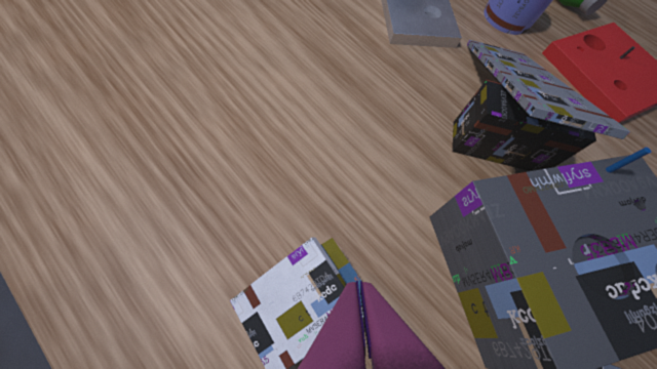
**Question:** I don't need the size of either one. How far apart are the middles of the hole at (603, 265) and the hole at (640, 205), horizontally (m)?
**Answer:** 0.068

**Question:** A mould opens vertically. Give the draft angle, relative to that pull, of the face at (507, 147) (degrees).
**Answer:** 0

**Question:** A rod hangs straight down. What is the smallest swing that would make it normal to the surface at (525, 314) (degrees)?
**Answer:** 90

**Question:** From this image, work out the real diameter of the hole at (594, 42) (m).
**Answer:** 0.030

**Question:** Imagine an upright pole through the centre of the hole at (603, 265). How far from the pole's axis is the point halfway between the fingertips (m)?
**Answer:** 0.182

